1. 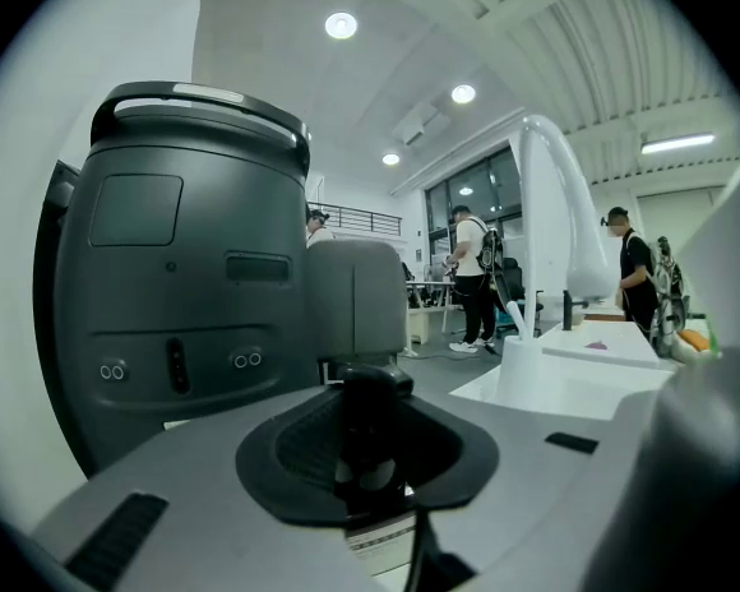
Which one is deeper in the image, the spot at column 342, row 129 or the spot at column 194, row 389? The spot at column 342, row 129
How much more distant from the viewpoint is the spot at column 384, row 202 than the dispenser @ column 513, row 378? 5.73 meters
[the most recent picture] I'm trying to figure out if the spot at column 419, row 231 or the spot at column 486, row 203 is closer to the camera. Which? The spot at column 486, row 203
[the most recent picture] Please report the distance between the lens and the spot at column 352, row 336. 0.64 meters
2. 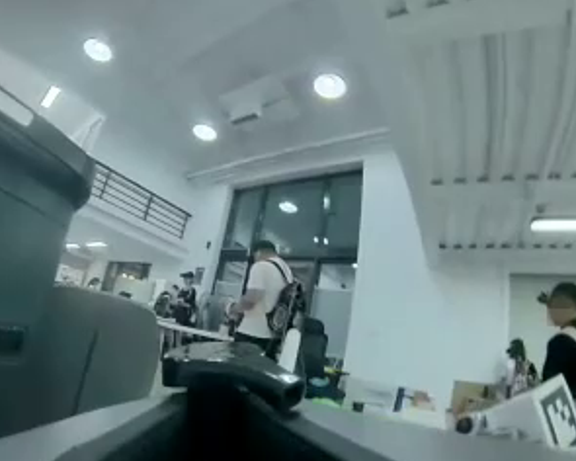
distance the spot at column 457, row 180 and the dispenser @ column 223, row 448 3.30 meters
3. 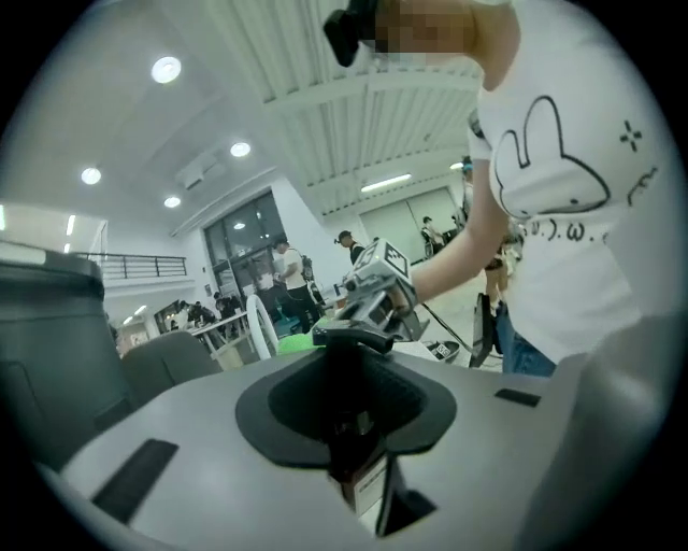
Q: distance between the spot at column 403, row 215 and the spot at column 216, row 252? 6.36 meters
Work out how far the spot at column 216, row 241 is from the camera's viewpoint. 4.76 meters
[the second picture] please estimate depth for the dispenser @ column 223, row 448 0.07 meters
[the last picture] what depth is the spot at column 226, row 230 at 4.77 meters
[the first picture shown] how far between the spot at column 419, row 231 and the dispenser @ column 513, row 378 6.18 meters
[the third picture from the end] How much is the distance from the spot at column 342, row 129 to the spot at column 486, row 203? 4.04 meters
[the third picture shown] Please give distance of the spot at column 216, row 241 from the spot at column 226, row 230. 0.53 meters
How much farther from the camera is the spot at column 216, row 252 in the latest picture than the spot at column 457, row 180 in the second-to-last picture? 1.92 meters
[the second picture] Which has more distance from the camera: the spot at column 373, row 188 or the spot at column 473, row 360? The spot at column 373, row 188
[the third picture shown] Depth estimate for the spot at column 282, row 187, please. 4.49 meters
